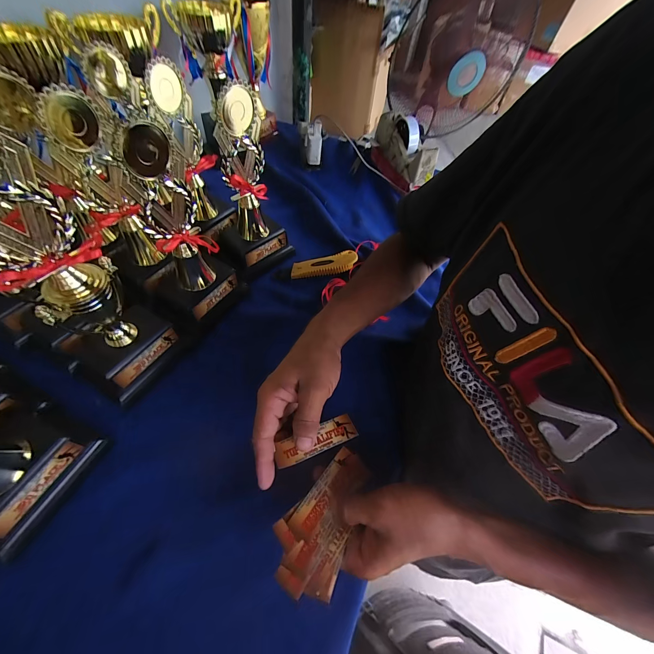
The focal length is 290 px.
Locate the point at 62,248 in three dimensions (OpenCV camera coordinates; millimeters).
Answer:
(-231, -69, 249)

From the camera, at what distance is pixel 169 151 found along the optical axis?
0.944ft

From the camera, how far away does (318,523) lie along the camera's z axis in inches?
10.31

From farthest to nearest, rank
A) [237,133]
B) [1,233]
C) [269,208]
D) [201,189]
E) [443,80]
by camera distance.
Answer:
[443,80], [269,208], [201,189], [237,133], [1,233]

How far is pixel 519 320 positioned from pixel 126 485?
16.05 inches

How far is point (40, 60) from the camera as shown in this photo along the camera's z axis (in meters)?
0.343

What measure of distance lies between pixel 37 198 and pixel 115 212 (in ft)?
0.491

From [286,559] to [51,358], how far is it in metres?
0.374

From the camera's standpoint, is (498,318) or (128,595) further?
(128,595)

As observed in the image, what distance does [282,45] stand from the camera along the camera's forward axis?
2.247 ft

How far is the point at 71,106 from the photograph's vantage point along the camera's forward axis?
27.6cm

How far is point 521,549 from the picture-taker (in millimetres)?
242

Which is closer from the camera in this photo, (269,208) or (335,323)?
(335,323)

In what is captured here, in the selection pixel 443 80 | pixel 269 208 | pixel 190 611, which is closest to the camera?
pixel 190 611

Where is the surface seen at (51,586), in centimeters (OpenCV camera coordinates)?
(-25.3, 23.8, 26.3)

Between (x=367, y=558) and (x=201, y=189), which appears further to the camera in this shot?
(x=201, y=189)

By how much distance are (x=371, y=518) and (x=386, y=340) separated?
257mm

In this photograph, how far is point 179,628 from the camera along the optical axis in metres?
0.262

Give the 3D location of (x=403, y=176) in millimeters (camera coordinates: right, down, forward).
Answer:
(172, -340, 645)

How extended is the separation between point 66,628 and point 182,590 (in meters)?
0.094

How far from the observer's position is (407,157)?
64.0 cm

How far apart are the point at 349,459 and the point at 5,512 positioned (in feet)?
1.017

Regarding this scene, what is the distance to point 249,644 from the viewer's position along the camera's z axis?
260 mm
